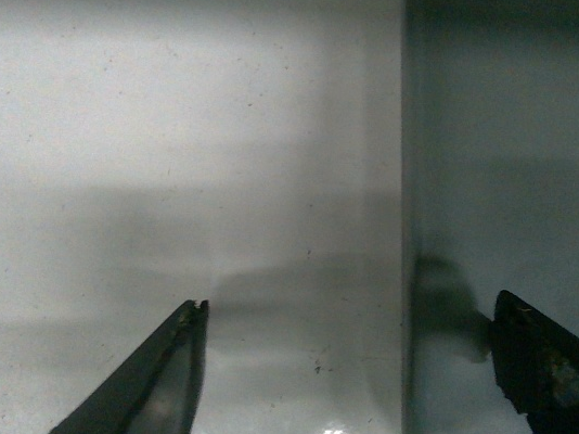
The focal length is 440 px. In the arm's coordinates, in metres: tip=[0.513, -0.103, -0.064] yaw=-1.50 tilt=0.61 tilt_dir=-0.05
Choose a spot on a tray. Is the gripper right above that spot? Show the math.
Tray: at (524, 162)
Where the gripper would land: (344, 310)
Offset right in the picture ≈ 0.048 m
Offset up in the picture ≈ 0.035 m
Picture right, in the arm's axes = (cos(yaw), sin(yaw)) = (cos(-1.50), sin(-1.50)) = (0.071, -0.997)
Picture up, in the arm's axes = (-sin(yaw), cos(yaw)) = (0.997, 0.071)
Move = offset right × picture right + offset up × picture up = 0.048 × (0.071, -0.997) + 0.035 × (0.997, 0.071) = (0.038, -0.045) m
New position = tip + move = (0.513, -0.103) + (0.038, -0.045) = (0.551, -0.148) m
Distance to move = √(0.038² + (-0.045)²) = 0.059 m
Lined up (within 0.02 m)? 0.059 ≥ 0.02, so no
